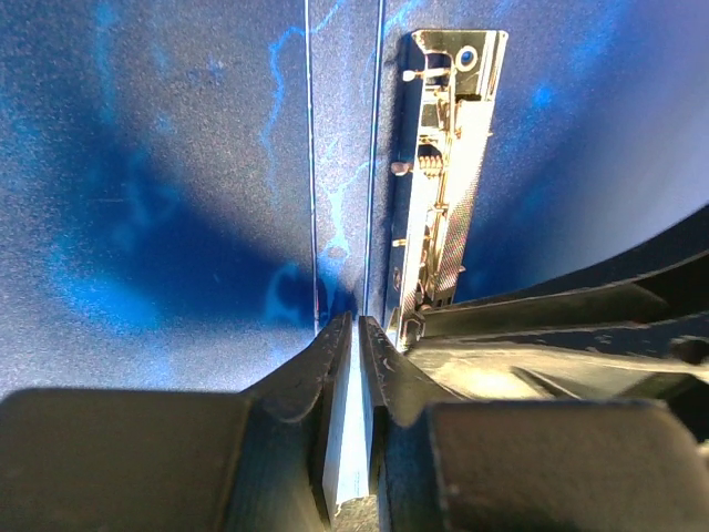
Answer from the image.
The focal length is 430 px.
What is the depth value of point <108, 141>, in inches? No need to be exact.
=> approximately 4 inches
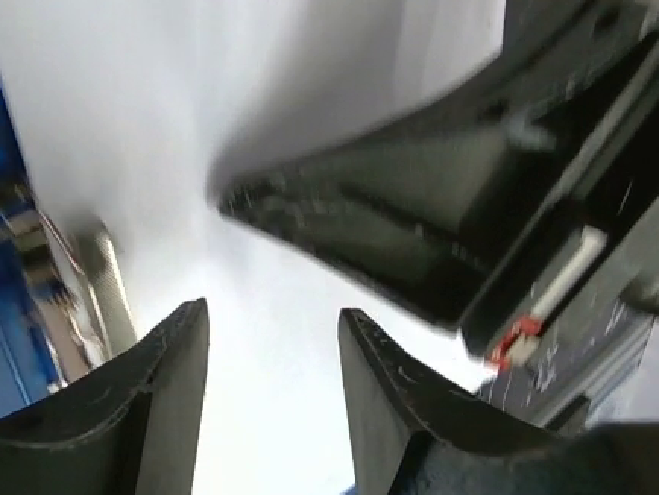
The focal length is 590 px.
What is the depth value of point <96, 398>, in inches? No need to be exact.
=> approximately 3 inches
